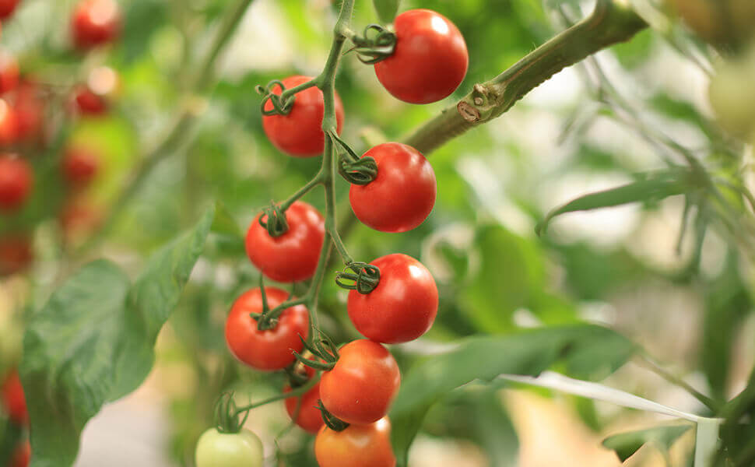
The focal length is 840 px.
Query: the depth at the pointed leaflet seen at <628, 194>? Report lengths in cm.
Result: 27.3 cm
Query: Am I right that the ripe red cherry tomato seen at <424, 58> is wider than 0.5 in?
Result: yes
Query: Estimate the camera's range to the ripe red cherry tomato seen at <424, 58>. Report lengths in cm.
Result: 25.2 cm
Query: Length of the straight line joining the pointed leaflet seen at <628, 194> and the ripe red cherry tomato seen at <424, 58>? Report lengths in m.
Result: 0.081 m
